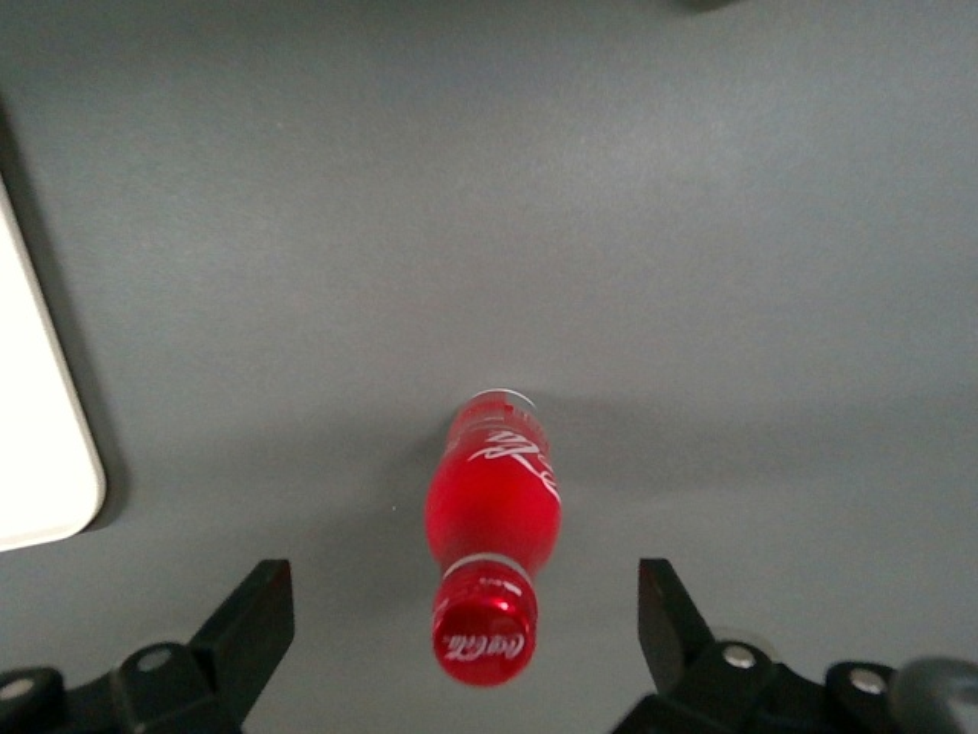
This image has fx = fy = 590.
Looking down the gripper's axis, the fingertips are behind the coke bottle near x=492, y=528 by 3.1 cm.
